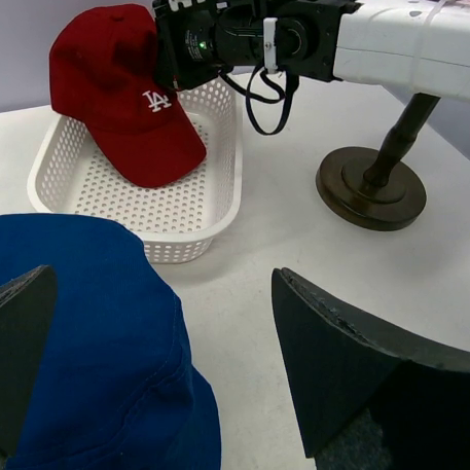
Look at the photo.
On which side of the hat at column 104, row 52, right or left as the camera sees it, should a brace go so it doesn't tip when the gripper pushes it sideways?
left
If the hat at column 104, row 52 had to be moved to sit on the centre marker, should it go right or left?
right
